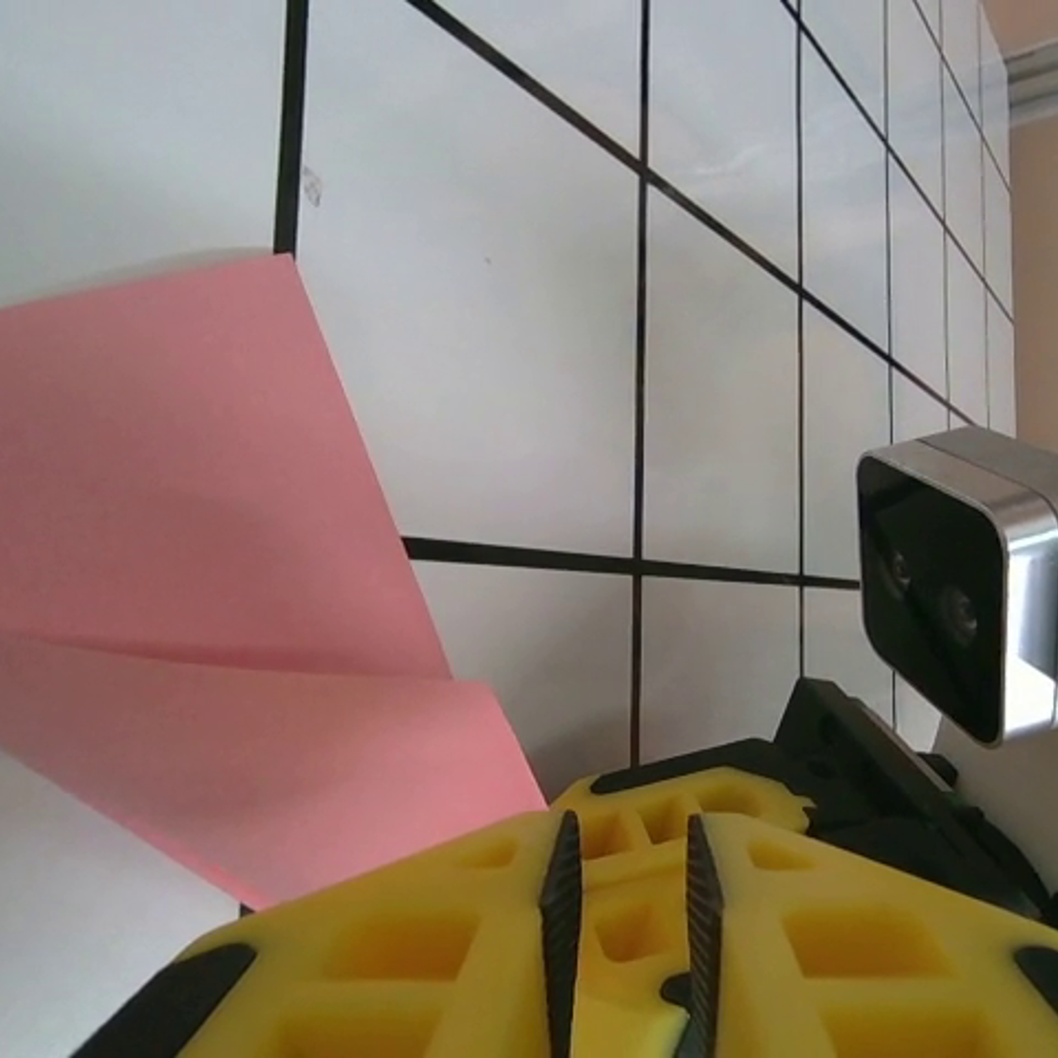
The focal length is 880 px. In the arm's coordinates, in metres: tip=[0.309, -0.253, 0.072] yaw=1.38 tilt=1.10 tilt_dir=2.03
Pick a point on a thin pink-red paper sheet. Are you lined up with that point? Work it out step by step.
Thin pink-red paper sheet: at (173, 607)
Spot straight below the gripper: (273, 790)
Gap right in the picture: about -0.017 m
Gap up in the picture: about 0.026 m
Picture right, in the arm's axes = (cos(yaw), sin(yaw)) = (cos(1.38), sin(1.38)) = (0.190, 0.982)
Picture up, in the arm's axes = (-sin(yaw), cos(yaw)) = (-0.982, 0.190)
Move = gap right * picture right + gap up * picture up = -0.017 * (0.190, 0.982) + 0.026 * (-0.982, 0.190) = (-0.029, -0.012) m
Goal = tip + move = (0.309, -0.253) + (-0.029, -0.012) = (0.280, -0.265) m
Length of the move = sqrt((-0.029)^2 + (-0.012)^2) = 0.031 m
Lined up (within 0.02 m)? 0.031 >= 0.02, so no
